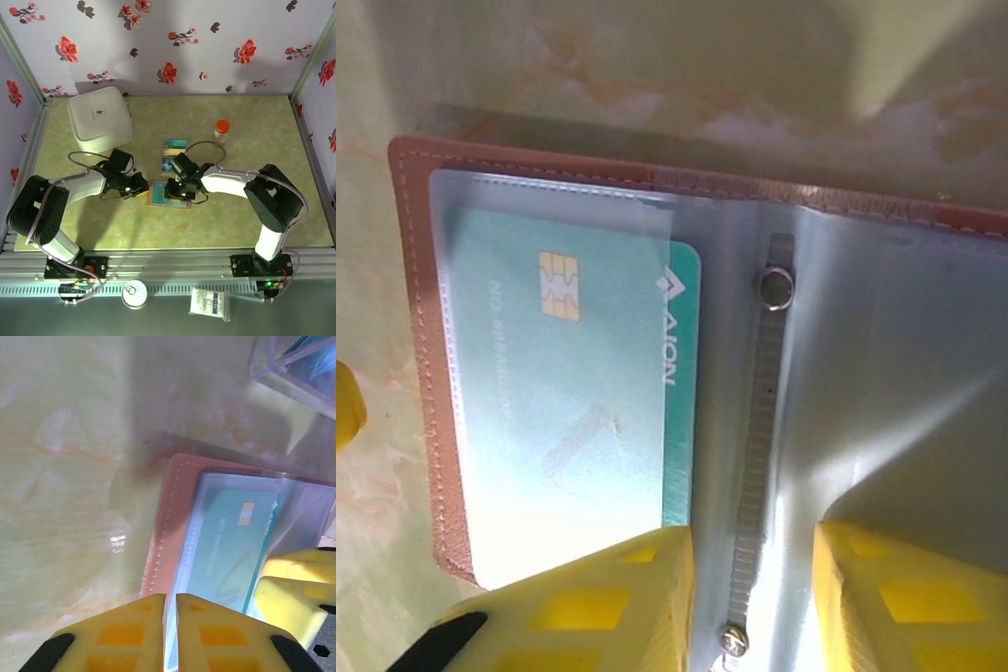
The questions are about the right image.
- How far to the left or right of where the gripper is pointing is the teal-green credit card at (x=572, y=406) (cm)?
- Left 3.3 centimeters
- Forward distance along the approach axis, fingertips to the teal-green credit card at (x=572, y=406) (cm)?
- 1.5 centimeters
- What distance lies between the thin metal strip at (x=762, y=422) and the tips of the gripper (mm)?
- 22 millimeters
